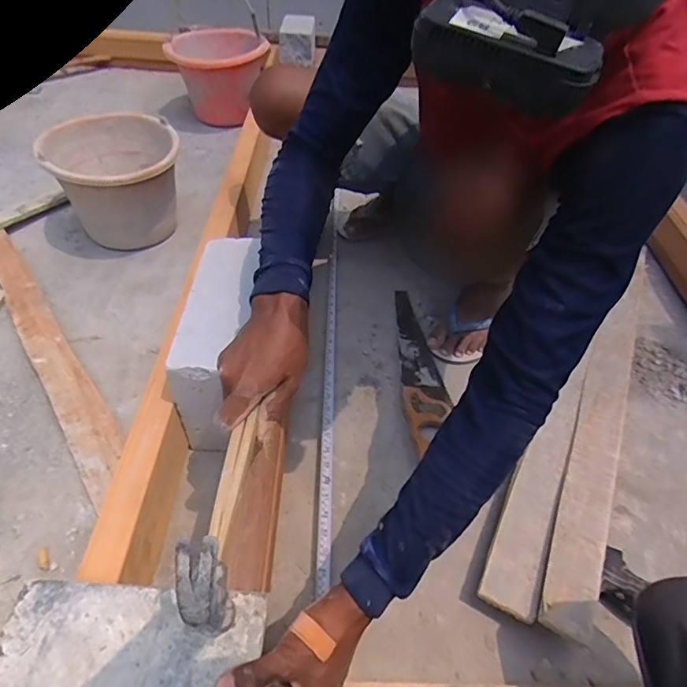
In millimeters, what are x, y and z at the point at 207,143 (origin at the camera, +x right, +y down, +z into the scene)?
(-397, -583, 1440)

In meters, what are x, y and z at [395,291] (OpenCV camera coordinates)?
(0.108, -0.108, 1.033)

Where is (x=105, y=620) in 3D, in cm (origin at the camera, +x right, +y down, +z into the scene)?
(-22.7, 26.4, 47.0)

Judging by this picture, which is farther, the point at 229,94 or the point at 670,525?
the point at 229,94

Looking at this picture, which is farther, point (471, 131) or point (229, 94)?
point (229, 94)

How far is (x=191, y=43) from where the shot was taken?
150.2 cm

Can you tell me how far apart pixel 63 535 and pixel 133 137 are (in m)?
0.858

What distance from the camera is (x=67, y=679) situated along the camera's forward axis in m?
0.437

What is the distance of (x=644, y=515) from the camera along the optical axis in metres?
0.723

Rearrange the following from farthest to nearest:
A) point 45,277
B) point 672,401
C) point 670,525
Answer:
point 45,277 → point 672,401 → point 670,525

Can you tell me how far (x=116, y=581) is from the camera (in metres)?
0.508

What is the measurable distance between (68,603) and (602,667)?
0.609m

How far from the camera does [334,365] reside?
0.872 metres

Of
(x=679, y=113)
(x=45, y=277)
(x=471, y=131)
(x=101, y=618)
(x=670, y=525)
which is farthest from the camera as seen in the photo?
(x=45, y=277)

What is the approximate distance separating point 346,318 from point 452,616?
0.539 meters

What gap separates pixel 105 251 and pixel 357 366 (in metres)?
0.627

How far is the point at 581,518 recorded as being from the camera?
0.648m

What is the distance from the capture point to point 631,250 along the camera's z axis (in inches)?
18.09

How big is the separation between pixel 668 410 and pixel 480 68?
804 millimetres

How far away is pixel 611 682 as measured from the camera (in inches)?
23.20

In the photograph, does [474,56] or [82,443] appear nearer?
[474,56]

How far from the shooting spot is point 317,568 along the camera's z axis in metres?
0.626

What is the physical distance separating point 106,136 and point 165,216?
0.730 feet
